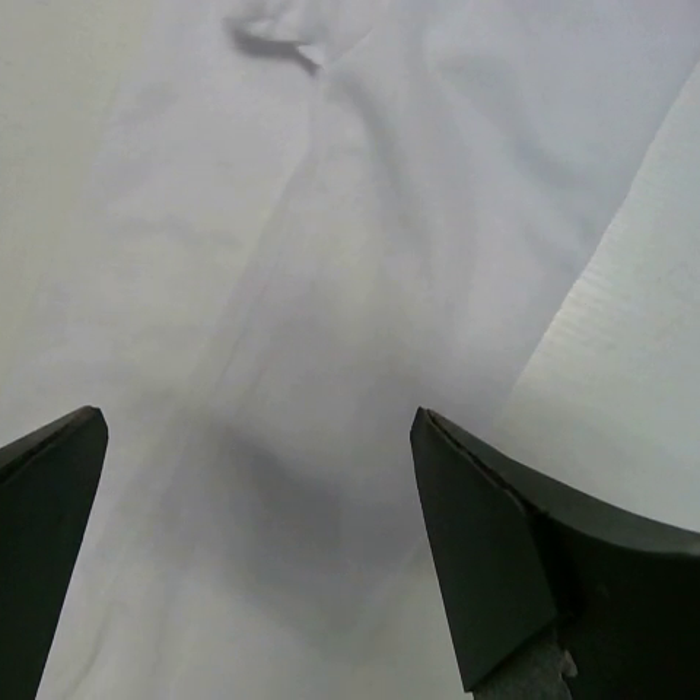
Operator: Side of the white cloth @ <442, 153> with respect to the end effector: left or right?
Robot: Right
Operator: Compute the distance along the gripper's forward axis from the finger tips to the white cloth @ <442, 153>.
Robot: 12.2 cm
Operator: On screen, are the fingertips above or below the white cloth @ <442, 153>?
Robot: Below
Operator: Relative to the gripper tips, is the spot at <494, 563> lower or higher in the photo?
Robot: Lower
